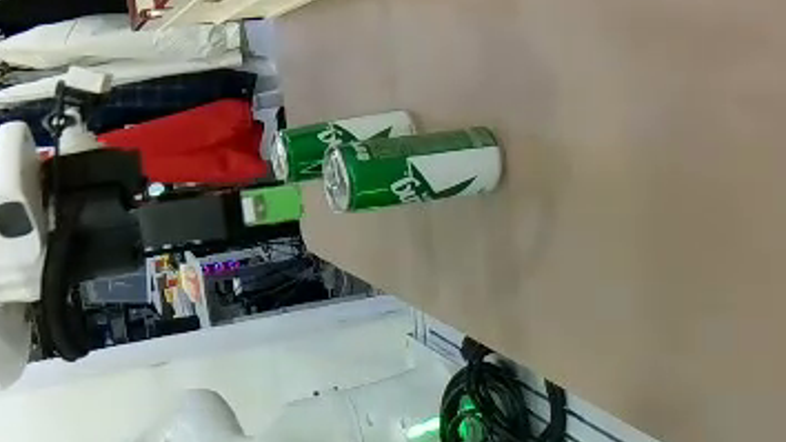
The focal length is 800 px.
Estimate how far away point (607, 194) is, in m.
0.492
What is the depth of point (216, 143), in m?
1.979
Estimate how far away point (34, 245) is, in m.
0.481
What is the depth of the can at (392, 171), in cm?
62.2
